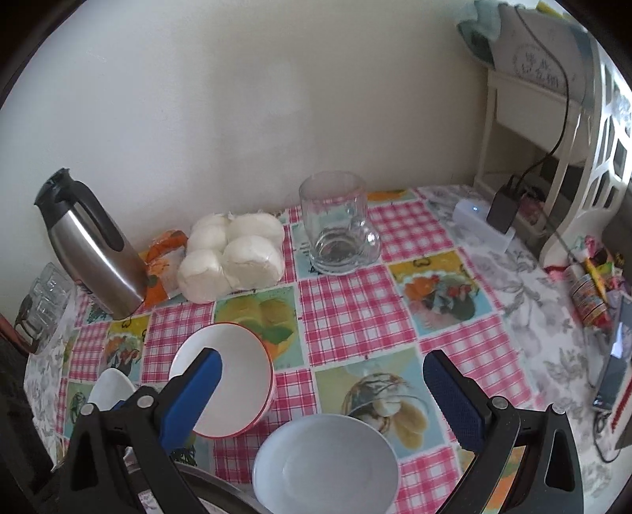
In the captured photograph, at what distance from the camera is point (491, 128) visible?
0.349 meters

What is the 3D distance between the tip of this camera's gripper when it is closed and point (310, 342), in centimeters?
14.5

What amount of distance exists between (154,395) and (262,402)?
13.0cm

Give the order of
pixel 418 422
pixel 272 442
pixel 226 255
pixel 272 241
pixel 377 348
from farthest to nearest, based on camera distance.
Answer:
pixel 272 241 → pixel 226 255 → pixel 377 348 → pixel 418 422 → pixel 272 442

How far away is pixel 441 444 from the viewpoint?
0.585 ft

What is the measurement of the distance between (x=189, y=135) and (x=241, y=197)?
166 millimetres

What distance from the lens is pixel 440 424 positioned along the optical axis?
192 millimetres

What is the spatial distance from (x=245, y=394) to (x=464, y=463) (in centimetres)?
23.1

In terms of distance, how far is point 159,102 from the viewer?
0.259 metres

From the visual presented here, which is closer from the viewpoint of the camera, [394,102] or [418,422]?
[418,422]

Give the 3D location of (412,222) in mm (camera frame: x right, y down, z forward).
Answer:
(155, -95, 379)

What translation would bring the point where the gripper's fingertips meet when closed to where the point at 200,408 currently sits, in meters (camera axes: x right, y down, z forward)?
(-0.049, 0.015, -0.051)

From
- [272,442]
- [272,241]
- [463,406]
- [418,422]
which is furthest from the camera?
[272,241]

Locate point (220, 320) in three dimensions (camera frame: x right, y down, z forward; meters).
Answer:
(-0.133, 0.056, 0.300)

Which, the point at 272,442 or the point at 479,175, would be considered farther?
the point at 479,175

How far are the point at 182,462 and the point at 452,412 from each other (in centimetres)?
28.4

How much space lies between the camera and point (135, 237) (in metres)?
0.433

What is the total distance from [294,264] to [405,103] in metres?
0.364

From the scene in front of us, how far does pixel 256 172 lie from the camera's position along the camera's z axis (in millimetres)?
411

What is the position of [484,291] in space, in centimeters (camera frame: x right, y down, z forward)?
(22.5, 1.7, 27.7)

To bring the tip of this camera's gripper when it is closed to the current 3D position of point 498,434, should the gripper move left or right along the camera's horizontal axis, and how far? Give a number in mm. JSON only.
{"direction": "right", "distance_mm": 52}

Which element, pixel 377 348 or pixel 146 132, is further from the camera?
pixel 146 132

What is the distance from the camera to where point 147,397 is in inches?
2.47

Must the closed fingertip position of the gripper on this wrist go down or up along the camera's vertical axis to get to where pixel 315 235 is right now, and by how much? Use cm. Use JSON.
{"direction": "up", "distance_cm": 9.2}

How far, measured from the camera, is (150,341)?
0.950ft

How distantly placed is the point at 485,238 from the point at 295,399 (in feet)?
1.214

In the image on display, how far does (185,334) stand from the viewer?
29.1 cm
